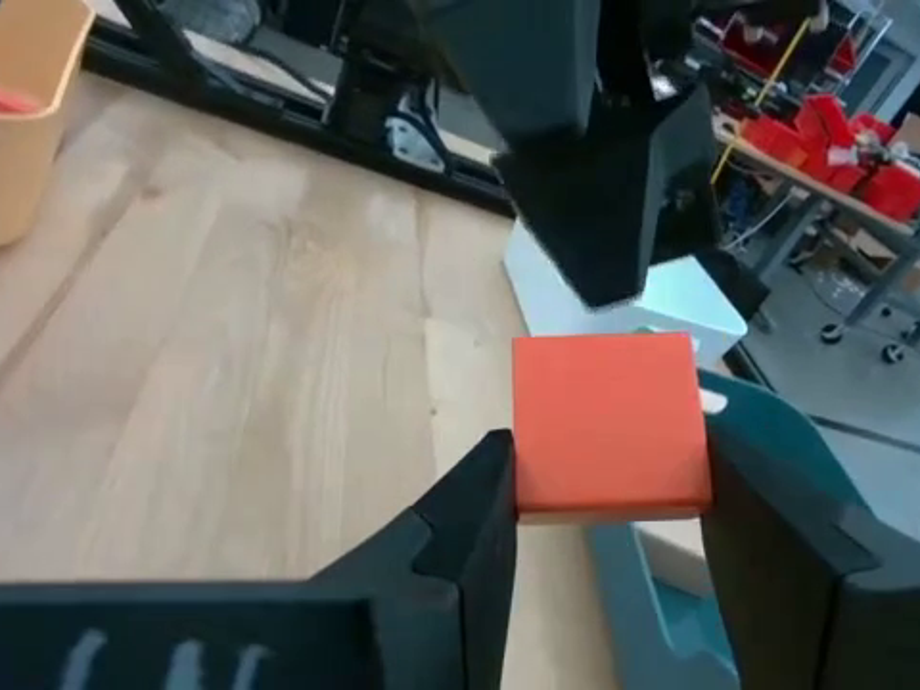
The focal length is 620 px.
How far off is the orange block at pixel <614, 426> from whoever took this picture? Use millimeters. 97
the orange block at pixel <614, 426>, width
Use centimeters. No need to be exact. 3
